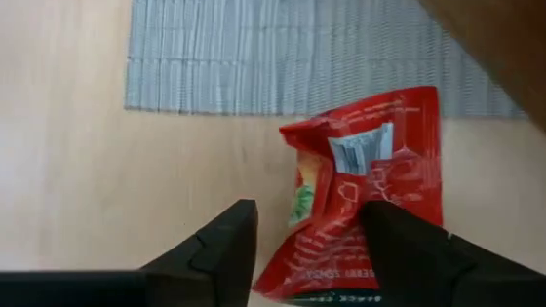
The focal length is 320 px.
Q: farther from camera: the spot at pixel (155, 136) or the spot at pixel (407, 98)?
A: My answer is the spot at pixel (155, 136).
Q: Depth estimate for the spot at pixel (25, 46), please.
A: About 13.8 centimetres.
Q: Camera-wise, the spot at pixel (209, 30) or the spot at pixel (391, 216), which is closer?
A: That's the spot at pixel (391, 216).
